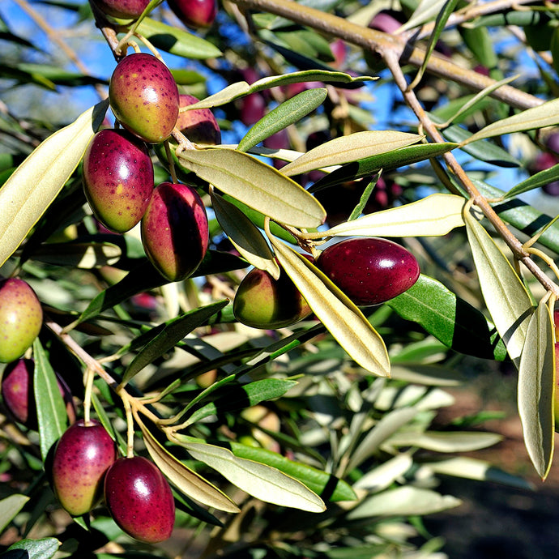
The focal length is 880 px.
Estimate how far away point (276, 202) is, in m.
0.188
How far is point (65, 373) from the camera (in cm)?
28.6
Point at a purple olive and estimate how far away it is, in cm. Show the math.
Position in the image: (117, 178)
Edge pixels: (113, 130), (121, 232)
Apparent size = sqrt((121 - 113)^2 + (232 - 130)^2) = 102 px
Physical size: about 2.4 cm
Depth = focal length * physical size / apparent size = 880 * 2.4 / 102 = 20.7 cm
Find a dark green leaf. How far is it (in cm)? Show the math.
Position in the image: (449, 319)
Edge pixels: (405, 292), (505, 354)
Apparent size = sqrt((505 - 405)^2 + (354 - 292)^2) = 118 px
Physical size: about 3.2 cm
Depth = focal length * physical size / apparent size = 880 * 3.2 / 118 = 23.9 cm
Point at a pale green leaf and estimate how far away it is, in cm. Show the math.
Position in the image: (538, 388)
Edge pixels: (538, 474), (544, 297)
Apparent size = sqrt((544 - 538)^2 + (474 - 297)^2) = 177 px
Physical size: about 4.1 cm
Depth = focal length * physical size / apparent size = 880 * 4.1 / 177 = 20.4 cm
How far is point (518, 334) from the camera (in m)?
0.217
